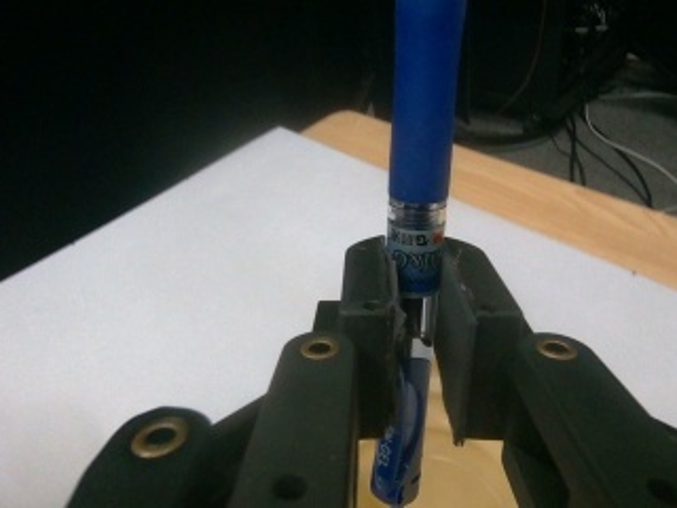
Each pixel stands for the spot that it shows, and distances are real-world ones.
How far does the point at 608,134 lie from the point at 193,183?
150.5 cm

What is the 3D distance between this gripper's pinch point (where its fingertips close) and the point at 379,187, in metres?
0.315

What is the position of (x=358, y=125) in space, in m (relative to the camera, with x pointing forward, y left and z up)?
(0.554, -0.025, 0.154)

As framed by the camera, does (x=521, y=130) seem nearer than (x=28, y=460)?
No

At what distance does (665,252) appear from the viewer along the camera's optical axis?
0.327 metres

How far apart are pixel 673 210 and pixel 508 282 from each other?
119.3cm

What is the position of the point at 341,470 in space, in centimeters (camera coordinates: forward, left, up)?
(4.9, 0.0, -2.3)

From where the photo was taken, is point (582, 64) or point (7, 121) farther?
point (582, 64)

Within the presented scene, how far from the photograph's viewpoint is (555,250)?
322mm

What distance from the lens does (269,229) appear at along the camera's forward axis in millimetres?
403

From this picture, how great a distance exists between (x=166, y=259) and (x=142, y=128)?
0.487 m

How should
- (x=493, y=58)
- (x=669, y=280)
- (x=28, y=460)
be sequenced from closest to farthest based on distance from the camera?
(x=28, y=460), (x=669, y=280), (x=493, y=58)

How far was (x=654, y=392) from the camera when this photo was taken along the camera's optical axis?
235 mm

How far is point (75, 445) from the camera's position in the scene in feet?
0.930

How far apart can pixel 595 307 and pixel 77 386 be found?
1.125 feet

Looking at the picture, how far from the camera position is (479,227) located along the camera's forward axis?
0.356m

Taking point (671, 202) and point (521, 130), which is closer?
point (671, 202)

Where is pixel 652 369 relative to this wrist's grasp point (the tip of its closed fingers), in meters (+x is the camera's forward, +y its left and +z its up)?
(0.133, -0.160, -0.058)

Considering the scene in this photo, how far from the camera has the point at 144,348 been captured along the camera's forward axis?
330 millimetres

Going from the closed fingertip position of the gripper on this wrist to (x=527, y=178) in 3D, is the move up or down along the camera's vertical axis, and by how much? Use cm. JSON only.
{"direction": "up", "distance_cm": 7.7}

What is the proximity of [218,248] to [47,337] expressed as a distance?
141 mm

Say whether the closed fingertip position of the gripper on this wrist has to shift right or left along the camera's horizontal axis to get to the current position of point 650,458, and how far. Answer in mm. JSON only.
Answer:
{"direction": "right", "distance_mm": 18}

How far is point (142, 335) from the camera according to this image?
33.9cm

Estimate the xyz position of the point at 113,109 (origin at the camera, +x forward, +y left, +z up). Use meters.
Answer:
(0.748, 0.356, 0.230)

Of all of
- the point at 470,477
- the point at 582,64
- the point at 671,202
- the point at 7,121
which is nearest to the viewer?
the point at 470,477

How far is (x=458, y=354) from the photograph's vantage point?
7.8cm

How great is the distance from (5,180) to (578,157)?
1472 mm
